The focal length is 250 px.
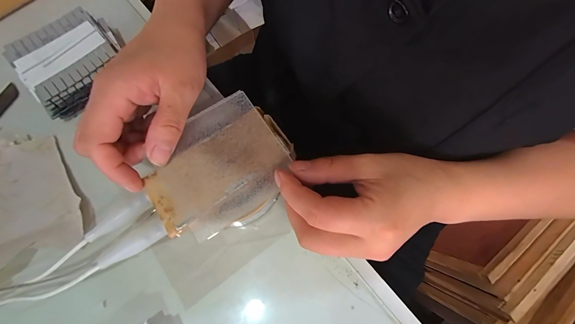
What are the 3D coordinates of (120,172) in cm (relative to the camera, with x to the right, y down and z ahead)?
(-11.7, 0.7, 17.5)

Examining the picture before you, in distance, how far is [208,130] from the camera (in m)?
0.20

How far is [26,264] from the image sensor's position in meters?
0.22

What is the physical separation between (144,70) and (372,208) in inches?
6.83

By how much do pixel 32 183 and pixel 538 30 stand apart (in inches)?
15.15

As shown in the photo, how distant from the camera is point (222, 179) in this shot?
190mm

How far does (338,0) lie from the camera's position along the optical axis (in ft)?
0.56

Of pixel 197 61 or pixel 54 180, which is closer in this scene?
pixel 197 61

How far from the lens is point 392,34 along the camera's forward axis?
0.16 m

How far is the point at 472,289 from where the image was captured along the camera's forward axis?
0.51 metres

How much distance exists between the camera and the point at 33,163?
23.9 centimetres

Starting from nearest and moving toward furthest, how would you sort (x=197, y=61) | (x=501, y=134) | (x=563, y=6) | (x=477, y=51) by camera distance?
(x=563, y=6), (x=477, y=51), (x=501, y=134), (x=197, y=61)

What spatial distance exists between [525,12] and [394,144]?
104 millimetres

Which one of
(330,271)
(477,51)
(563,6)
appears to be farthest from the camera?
(330,271)

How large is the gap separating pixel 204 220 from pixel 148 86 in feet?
0.34

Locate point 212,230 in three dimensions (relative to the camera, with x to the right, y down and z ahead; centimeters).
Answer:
(-5.4, 4.9, 18.1)

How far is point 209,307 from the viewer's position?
207mm

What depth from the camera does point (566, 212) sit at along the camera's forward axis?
0.677 ft

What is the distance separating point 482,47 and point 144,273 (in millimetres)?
287

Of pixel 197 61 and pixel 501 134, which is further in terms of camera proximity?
pixel 197 61

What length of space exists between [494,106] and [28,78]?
15.06 inches

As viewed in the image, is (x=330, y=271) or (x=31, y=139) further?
(x=31, y=139)

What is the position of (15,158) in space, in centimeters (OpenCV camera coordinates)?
(-25.8, -0.4, 23.8)
